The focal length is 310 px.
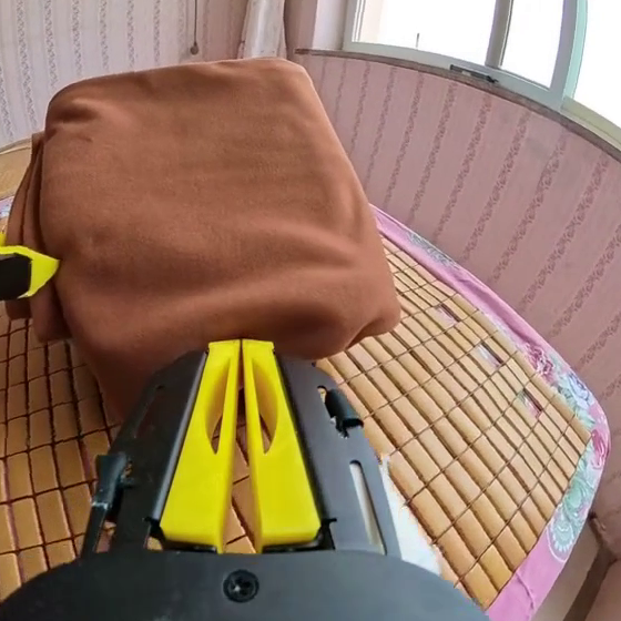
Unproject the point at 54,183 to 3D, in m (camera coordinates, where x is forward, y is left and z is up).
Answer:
(0.138, 0.149, 0.083)

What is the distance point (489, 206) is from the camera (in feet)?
2.941

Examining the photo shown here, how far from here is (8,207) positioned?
16.74 inches

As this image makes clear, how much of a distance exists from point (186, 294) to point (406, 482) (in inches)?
8.35

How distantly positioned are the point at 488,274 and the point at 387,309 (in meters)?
0.938

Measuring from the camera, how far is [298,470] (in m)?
0.067

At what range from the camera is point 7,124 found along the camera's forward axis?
0.803 meters

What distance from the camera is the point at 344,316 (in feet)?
0.621

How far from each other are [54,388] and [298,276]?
0.227 meters

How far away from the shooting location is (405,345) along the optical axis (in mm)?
338

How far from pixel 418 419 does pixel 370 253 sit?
6.07 inches

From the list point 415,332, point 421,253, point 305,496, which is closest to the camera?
point 305,496

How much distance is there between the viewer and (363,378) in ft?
0.944

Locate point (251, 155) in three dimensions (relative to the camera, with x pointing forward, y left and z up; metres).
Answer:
(0.203, 0.037, 0.110)

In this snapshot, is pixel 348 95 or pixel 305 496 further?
pixel 348 95

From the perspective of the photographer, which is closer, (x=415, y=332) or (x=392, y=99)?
(x=415, y=332)

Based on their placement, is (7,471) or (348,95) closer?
(7,471)

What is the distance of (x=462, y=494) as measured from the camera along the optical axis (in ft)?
0.721

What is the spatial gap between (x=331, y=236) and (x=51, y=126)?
21.8 centimetres

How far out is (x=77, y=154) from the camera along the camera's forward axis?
149 millimetres

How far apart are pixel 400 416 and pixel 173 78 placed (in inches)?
13.29

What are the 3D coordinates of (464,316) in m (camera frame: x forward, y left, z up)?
(0.405, -0.210, -0.004)

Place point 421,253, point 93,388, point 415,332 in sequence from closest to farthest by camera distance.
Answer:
point 93,388 < point 415,332 < point 421,253
